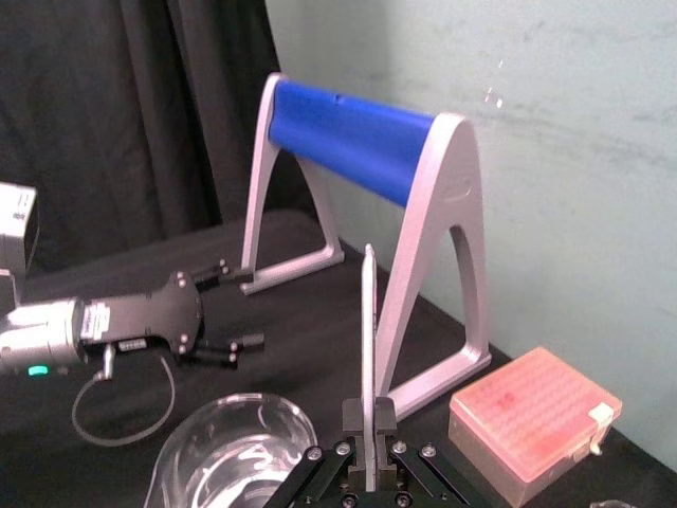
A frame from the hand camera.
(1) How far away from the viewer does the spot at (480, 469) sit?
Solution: Approx. 35.0 centimetres.
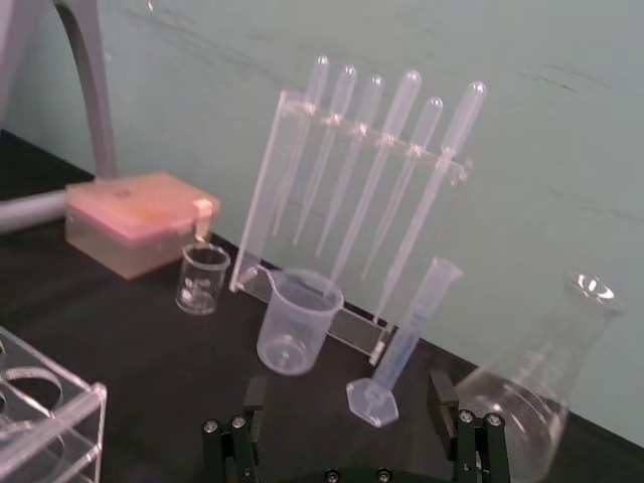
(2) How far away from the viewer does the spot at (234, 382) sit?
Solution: Approx. 28.9 centimetres.
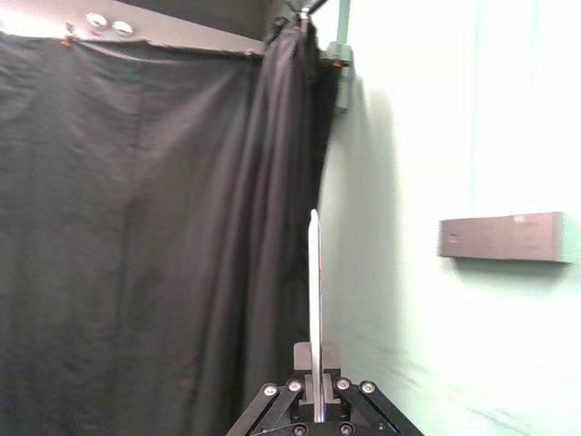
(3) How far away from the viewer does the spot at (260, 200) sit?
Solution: Approx. 107.8 centimetres.
